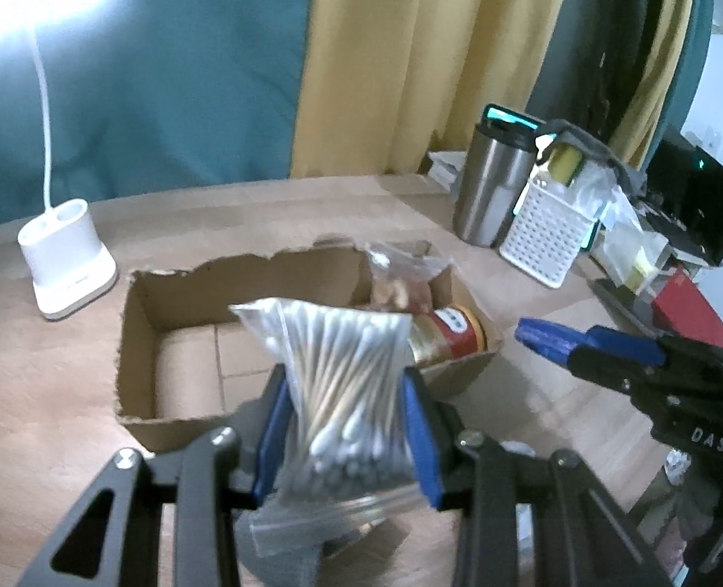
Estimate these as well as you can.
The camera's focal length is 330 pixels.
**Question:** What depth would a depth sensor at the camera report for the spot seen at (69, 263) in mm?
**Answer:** approx. 233 mm

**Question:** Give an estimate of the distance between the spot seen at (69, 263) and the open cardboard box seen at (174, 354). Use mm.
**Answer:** approx. 165 mm

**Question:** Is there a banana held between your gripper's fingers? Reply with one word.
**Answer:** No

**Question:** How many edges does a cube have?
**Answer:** Twelve edges

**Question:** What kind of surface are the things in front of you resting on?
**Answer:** They are resting on a light wood-look tabletop.

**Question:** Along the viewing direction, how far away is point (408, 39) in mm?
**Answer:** approx. 348 mm

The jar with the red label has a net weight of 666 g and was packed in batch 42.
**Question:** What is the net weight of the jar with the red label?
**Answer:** The jar's net weight is 666 g.

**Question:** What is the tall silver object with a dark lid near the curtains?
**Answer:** It is a stainless steel tumbler.

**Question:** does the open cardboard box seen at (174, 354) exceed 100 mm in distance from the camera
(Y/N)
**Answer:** Y

